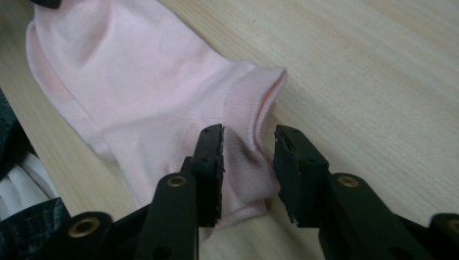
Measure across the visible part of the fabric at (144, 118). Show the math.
Actual size ≈ 9.0 cm
Opposite edges: (120, 166), (191, 32)
Size in pixels = √((191 − 120)² + (166 − 32)²) = 152 px
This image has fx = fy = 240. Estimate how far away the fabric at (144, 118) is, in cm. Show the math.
Depth = focal length × actual size / size in pixels = 240 × 9.0 / 152 = 14.2 cm
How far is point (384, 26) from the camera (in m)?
0.13
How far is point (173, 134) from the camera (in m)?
0.11
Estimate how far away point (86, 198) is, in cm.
14.4
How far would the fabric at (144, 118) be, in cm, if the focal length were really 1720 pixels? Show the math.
Depth = focal length × actual size / size in pixels = 1720 × 9.0 / 152 = 101.8 cm
